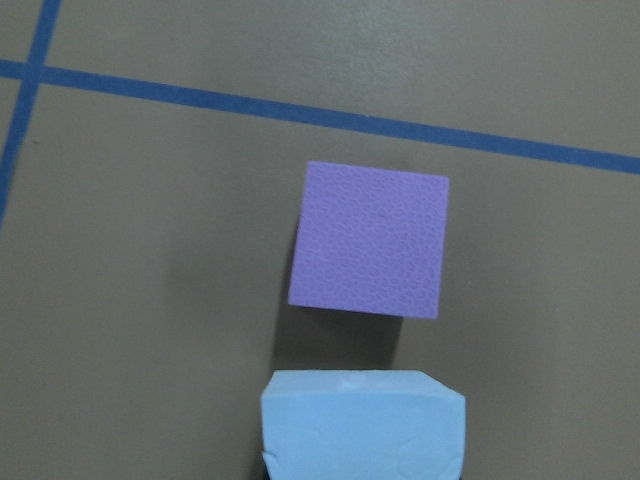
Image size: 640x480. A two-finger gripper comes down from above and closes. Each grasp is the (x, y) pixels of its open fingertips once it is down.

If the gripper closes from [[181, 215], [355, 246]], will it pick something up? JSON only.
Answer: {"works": false, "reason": "finger_hits_object"}

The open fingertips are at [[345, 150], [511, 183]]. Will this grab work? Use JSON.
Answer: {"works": false, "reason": "slips"}

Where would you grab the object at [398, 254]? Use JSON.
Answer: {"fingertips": [[274, 234], [447, 258]]}

